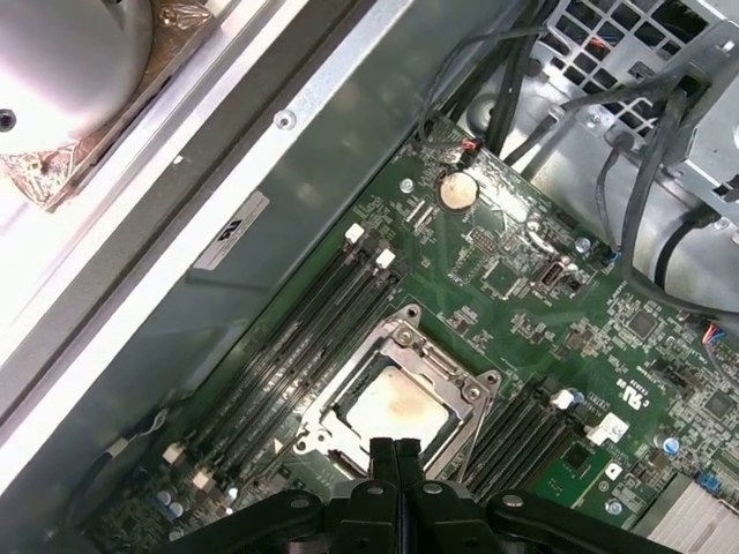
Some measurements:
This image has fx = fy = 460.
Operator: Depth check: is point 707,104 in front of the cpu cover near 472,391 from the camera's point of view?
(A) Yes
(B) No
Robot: A
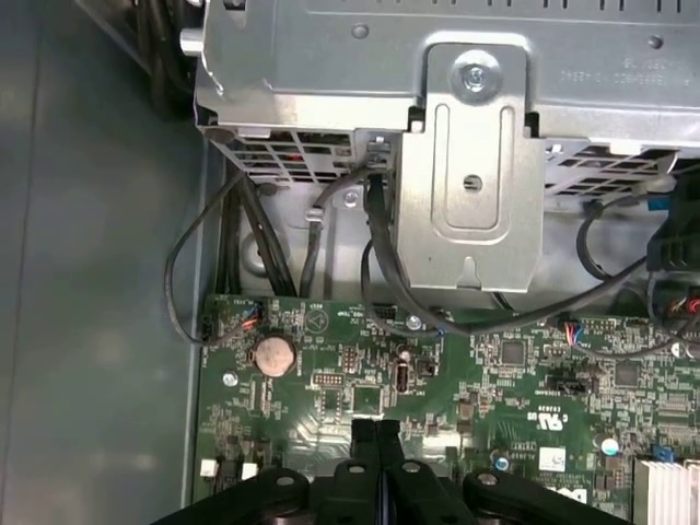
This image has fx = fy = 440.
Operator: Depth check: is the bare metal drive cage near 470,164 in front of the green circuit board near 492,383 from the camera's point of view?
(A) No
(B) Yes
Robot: B
